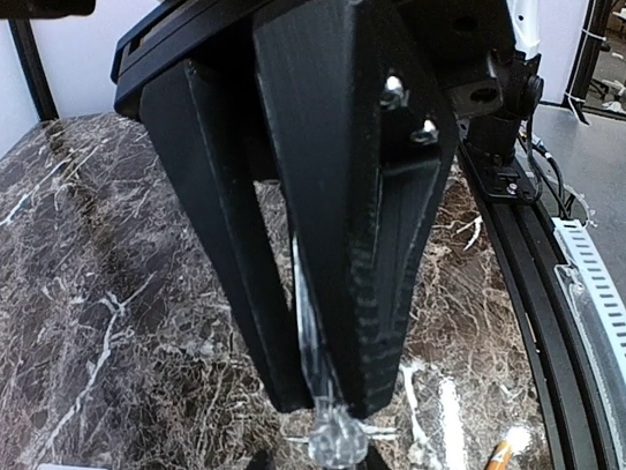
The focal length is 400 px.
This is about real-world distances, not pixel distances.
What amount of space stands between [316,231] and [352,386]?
0.029 m

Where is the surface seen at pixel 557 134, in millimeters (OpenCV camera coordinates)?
(380, -160, 524)

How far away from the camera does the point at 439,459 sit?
214 mm

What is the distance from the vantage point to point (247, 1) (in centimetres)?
6.3

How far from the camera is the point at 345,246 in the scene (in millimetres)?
63

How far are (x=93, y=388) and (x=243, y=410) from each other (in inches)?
4.60

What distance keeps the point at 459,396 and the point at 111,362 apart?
0.844 ft

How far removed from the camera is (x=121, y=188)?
425 millimetres

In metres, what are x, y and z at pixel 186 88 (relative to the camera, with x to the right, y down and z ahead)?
(-0.025, -0.029, 0.071)

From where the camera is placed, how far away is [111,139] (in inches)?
20.47

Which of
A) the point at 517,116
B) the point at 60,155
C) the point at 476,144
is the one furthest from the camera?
the point at 60,155

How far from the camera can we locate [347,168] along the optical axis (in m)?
0.060

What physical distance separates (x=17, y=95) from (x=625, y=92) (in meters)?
4.342

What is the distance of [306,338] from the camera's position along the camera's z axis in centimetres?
7.6

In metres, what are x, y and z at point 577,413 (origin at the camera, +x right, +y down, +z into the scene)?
(0.195, 0.129, 0.225)

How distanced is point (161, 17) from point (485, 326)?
296 mm

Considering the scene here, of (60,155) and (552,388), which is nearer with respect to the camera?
(552,388)

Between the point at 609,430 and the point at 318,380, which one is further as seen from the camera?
the point at 609,430

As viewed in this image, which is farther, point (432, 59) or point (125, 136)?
point (125, 136)

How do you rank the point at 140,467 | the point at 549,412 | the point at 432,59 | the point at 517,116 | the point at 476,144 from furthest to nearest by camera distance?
the point at 476,144 > the point at 517,116 > the point at 549,412 > the point at 140,467 > the point at 432,59

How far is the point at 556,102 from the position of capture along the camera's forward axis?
610 millimetres

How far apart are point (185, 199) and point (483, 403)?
251mm

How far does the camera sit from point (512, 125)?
1.334 feet
